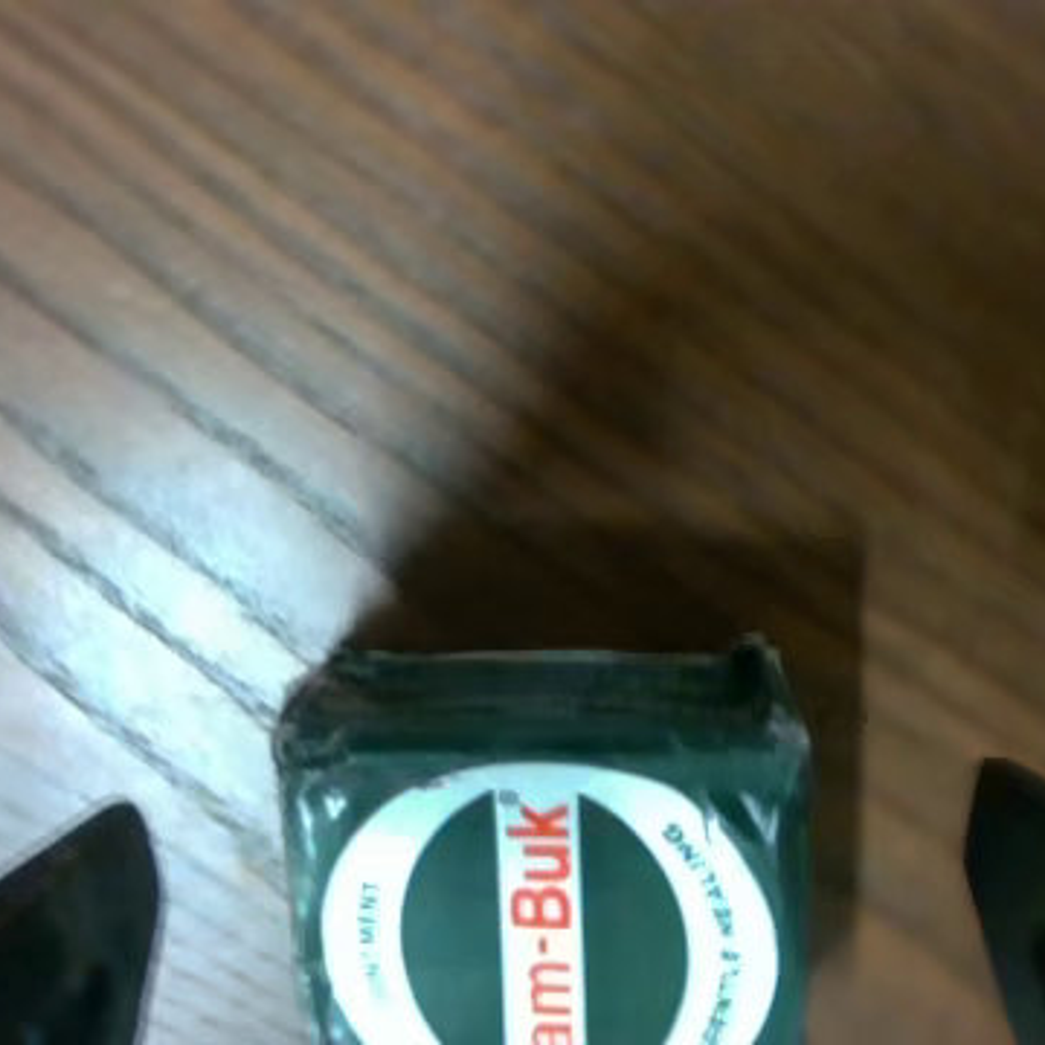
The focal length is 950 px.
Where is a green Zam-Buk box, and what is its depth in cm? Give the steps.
Location: (547, 799)
Edge pixels: (288, 841), (805, 841)
Size in the image = 805 − 288 = 517 px
True size ≈ 6.0 cm
Distance from the camera = focal length × true size ÷ size in the image = 950 × 6.0 ÷ 517 = 11.0 cm
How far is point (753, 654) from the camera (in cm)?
12.5
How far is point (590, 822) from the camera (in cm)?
10.8
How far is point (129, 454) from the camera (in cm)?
12.6
